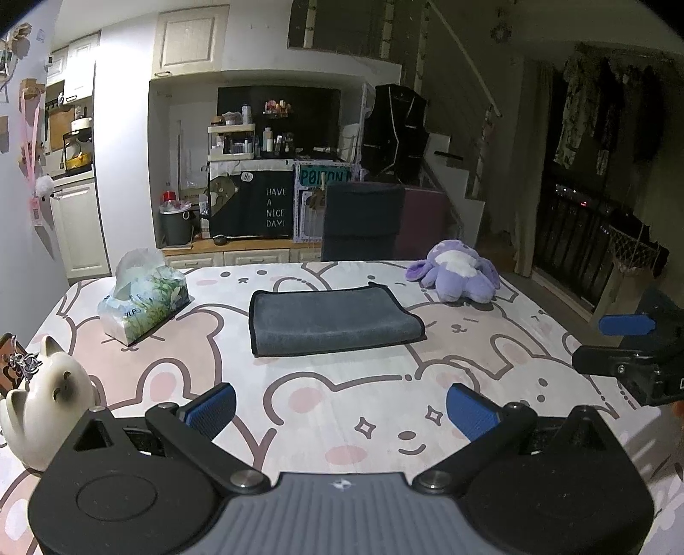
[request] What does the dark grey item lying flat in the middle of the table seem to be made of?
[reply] Fabric
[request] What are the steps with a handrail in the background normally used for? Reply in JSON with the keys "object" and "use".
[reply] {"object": "staircase", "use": "walking up and down between floors"}
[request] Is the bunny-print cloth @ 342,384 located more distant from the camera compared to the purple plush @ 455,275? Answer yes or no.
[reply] No.
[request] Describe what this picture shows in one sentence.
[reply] A gripper reaches over a table covered with a cartoon animal print, holding a folded grey cloth, a tissue pack and a purple plush toy, with a kitchen area and a staircase behind.
